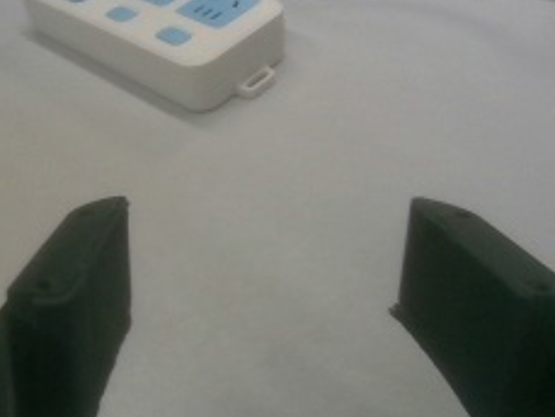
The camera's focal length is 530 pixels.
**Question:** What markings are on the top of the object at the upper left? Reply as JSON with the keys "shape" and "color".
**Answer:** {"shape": "rounded squares and a larger panel", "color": "light blue"}

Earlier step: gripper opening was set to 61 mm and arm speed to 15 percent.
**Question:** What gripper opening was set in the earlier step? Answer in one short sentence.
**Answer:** The gripper opening was set to 61 mm.

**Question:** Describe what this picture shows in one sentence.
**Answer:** Two dark gripper jaws are held open over a pale surface, with part of what looks like a power strip at the upper left.

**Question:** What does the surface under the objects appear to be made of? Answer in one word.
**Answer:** Cloth

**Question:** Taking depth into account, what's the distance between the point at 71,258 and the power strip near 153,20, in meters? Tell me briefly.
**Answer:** Looks like 0.224 meters.

